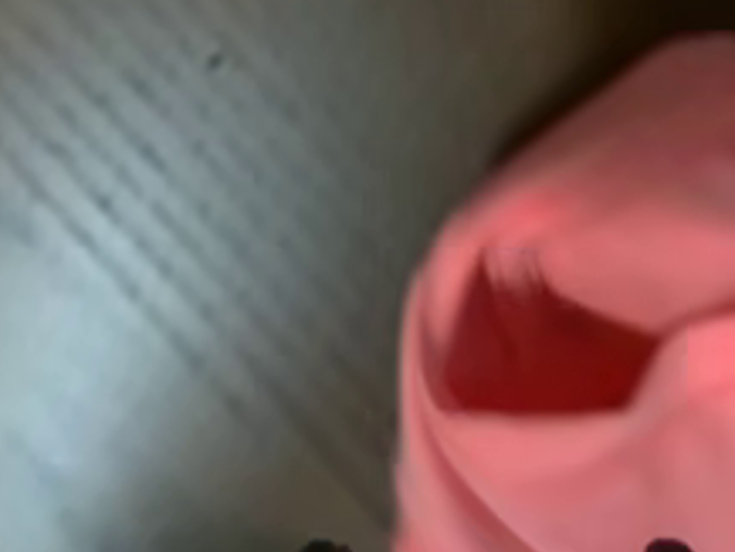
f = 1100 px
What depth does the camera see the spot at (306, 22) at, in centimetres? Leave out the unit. 19.9
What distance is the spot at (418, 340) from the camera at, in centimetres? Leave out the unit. 20.7
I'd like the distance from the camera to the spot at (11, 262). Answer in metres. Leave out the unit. 0.218
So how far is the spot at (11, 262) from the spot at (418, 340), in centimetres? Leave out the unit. 7.9
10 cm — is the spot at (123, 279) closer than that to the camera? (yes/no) No
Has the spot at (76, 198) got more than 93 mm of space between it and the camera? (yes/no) Yes
